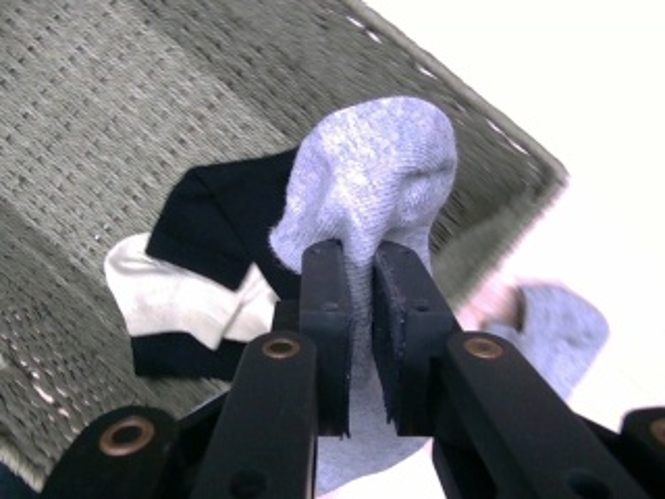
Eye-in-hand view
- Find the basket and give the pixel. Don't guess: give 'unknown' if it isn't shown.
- x=32, y=146
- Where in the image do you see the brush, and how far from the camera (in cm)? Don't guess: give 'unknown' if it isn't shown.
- unknown
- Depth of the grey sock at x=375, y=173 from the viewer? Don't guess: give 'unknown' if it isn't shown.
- About 10.6 centimetres
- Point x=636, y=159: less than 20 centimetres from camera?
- No
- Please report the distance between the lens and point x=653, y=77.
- About 31.2 centimetres
